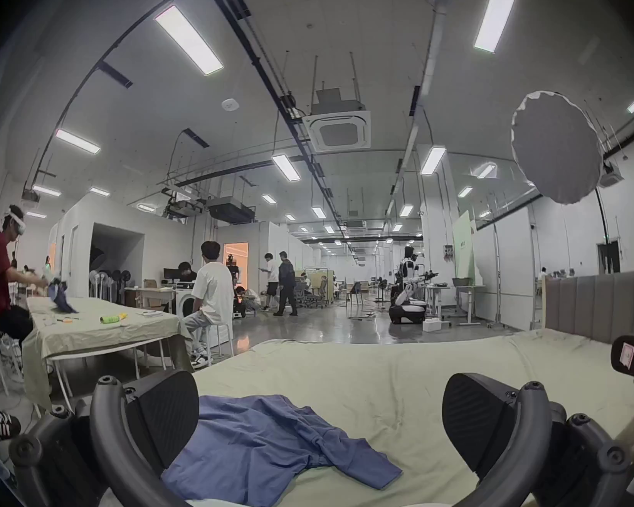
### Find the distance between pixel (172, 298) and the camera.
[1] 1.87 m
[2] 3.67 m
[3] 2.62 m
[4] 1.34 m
3

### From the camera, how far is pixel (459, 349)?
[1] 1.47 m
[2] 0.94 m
2

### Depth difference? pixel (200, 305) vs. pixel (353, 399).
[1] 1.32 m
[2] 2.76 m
1

